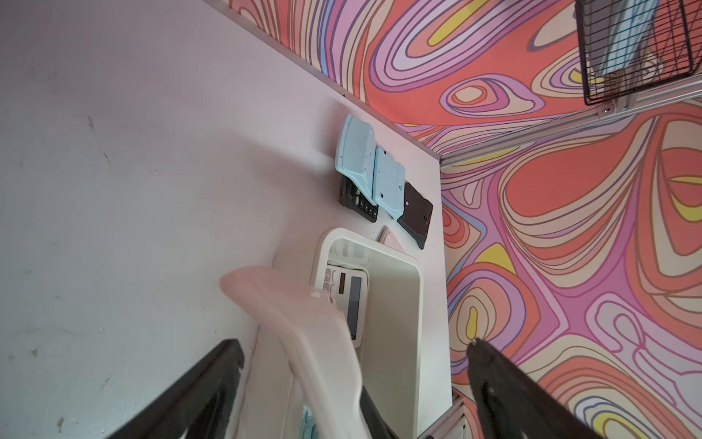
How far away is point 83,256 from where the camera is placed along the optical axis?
0.23 metres

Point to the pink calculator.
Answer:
[304,335]

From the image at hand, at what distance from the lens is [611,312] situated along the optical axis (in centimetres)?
56.2

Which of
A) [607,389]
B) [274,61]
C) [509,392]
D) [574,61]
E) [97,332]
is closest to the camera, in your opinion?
[509,392]

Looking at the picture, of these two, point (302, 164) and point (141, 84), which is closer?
point (141, 84)

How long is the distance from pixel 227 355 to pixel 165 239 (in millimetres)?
252

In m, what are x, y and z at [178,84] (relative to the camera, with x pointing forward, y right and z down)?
(0.306, -0.216, -0.153)

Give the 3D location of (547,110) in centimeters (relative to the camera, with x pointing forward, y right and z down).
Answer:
(64.7, 51.4, -25.9)

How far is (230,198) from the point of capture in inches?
13.14

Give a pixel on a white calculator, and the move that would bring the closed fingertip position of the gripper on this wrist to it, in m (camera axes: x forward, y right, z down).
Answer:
(349, 296), offset (0.370, -0.006, 0.092)

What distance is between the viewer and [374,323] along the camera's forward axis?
0.46 metres

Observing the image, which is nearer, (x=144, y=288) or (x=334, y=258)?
(x=144, y=288)

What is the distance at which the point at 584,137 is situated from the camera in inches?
25.30

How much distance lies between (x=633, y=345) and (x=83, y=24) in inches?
40.58

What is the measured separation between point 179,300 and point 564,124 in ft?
3.02

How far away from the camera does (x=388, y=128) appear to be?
0.64 metres

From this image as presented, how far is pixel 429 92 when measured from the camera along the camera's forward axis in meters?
0.59

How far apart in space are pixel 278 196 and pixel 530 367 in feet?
2.50

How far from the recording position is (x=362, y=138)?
0.46 m

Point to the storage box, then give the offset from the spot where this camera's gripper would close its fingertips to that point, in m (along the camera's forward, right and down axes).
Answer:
(414, 304), offset (0.293, 0.097, 0.081)
